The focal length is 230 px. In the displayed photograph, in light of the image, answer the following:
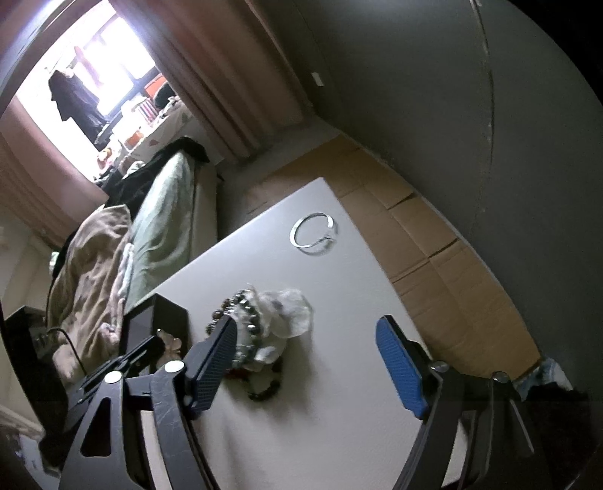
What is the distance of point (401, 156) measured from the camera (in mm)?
705

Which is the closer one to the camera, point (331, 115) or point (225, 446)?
point (225, 446)

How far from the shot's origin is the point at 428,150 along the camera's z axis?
0.52 meters

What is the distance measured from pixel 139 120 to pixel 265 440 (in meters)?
2.53

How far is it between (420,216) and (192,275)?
0.68 meters

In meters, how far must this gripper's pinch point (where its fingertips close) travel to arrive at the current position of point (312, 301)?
0.08

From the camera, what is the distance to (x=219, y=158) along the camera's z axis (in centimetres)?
145.5

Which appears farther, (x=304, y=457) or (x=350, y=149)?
(x=350, y=149)

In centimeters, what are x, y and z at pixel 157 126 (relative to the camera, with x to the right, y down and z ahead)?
(-101.7, -92.3, 117.2)

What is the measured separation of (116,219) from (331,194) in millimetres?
722

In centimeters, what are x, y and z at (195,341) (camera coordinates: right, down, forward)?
(-13.4, 10.0, 25.0)

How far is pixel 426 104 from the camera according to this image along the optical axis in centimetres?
40.0

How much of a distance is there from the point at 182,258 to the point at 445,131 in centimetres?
78.8

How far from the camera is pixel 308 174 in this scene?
1.08 metres

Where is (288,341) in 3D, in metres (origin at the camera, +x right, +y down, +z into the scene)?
(-0.014, 0.073, 0.199)

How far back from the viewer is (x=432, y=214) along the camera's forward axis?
2.196 feet

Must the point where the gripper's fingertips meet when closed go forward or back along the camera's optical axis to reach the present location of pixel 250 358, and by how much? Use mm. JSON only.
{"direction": "forward", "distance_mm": 47}

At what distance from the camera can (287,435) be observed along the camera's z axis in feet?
0.49

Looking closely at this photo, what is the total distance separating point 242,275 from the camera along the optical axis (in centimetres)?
27.1

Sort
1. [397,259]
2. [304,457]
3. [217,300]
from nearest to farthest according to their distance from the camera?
[304,457]
[217,300]
[397,259]

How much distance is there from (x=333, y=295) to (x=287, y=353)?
0.07 m

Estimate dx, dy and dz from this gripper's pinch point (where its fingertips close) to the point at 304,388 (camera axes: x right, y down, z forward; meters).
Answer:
(-0.001, 0.069, 0.039)

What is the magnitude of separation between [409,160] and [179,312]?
2.511ft

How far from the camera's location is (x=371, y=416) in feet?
0.44

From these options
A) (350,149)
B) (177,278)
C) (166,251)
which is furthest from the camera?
(350,149)

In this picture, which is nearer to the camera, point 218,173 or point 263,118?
point 263,118

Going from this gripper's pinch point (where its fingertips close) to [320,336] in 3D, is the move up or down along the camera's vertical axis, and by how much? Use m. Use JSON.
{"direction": "down", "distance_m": 0.028}
